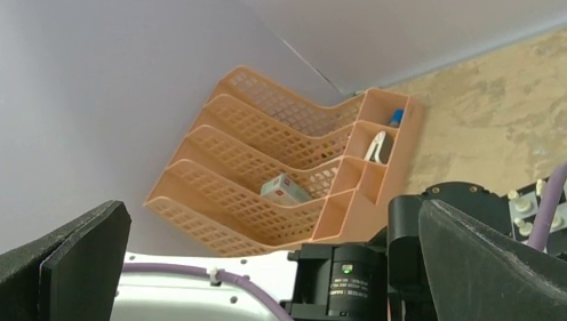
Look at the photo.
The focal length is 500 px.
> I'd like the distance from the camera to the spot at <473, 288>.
Maybe 10.8 cm.
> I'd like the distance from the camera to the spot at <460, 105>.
Maybe 82.4 cm.
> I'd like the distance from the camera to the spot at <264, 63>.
Maybe 110.7 cm.
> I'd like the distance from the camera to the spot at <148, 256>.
Maybe 39.5 cm.
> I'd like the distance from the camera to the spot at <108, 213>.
Maybe 13.1 cm.
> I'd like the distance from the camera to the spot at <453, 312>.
Maybe 12.1 cm.
